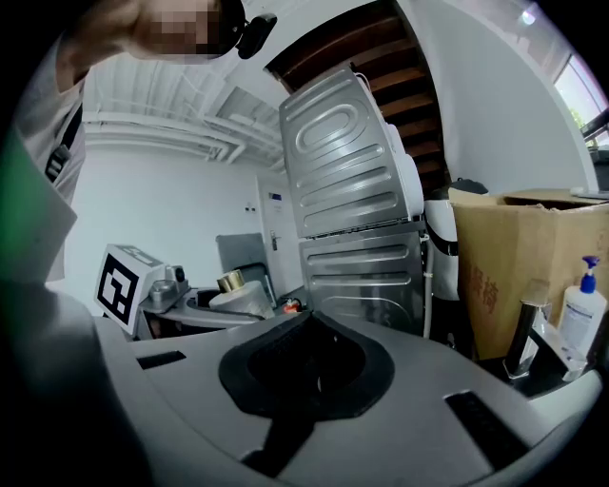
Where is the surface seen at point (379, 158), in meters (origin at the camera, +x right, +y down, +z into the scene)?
(0.238, -0.285, 0.424)

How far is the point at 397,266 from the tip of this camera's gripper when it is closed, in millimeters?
442

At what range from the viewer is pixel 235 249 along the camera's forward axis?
5.233ft

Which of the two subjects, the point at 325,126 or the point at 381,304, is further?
the point at 325,126

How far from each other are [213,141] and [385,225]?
6.765 feet

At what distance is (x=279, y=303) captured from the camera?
1976 mm

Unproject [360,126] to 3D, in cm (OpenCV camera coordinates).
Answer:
(19.0, -43.1, 43.9)

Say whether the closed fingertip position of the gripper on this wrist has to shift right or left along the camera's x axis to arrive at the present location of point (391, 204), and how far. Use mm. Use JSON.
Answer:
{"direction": "right", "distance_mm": 274}

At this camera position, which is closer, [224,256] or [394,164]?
[394,164]

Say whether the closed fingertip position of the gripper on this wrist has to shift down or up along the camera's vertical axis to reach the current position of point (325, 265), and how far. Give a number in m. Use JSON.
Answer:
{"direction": "down", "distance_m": 0.049}

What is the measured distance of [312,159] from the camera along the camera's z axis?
57.1 cm

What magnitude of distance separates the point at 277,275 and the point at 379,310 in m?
1.97

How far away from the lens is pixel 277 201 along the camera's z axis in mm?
2499

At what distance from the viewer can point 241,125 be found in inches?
50.70

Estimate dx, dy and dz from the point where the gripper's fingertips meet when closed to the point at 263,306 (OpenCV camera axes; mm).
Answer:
(-43, 18, 37)

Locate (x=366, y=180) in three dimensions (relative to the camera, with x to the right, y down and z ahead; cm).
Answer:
(19.9, -21.4, 46.0)

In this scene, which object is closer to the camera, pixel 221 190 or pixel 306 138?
pixel 306 138

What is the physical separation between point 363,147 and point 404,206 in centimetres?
25.6

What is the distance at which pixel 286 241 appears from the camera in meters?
2.54

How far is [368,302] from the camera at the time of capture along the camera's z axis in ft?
1.62

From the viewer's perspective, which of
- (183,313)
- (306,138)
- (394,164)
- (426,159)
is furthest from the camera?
(426,159)

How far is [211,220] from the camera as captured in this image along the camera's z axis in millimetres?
1563

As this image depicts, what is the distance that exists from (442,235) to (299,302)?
1.14 m

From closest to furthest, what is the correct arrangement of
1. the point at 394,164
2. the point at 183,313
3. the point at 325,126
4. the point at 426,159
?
the point at 183,313 → the point at 394,164 → the point at 325,126 → the point at 426,159

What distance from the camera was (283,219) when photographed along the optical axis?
2545mm

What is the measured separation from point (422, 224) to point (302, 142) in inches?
23.67

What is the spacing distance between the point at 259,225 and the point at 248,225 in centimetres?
18.2
